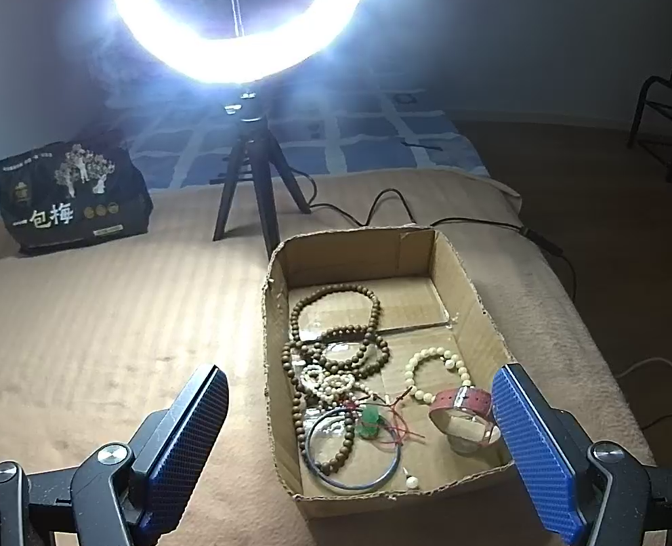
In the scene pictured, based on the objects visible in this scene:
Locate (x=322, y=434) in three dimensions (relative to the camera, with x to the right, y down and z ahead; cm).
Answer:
(-1.2, 12.8, 31.2)

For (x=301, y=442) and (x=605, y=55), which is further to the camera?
(x=605, y=55)

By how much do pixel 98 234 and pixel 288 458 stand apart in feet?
1.446

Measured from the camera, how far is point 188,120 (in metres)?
0.922

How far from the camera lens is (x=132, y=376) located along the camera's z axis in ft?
1.201

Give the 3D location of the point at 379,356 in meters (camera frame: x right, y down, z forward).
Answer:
(0.039, 0.076, 0.372)

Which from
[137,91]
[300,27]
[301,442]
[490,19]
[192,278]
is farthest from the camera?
[490,19]

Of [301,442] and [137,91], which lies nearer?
[301,442]

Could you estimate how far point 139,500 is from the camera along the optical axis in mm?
67

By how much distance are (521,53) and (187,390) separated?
6.144 feet

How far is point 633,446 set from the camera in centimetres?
27.8

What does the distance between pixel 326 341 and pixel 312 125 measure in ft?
1.988

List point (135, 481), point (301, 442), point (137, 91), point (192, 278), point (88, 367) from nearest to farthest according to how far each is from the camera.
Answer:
1. point (135, 481)
2. point (301, 442)
3. point (88, 367)
4. point (192, 278)
5. point (137, 91)

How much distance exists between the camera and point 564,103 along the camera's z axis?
160.4cm

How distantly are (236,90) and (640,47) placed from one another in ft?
6.505

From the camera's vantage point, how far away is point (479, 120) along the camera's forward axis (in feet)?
5.552

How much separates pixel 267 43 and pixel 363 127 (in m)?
0.499

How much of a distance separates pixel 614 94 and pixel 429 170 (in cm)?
161.1

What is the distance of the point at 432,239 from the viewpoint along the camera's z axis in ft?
1.389

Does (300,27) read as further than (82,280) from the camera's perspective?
No

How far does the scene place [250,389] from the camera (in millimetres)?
355

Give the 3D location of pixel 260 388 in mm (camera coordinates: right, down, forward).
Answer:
(-67, 102, 356)

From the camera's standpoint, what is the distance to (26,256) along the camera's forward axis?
20.56 inches
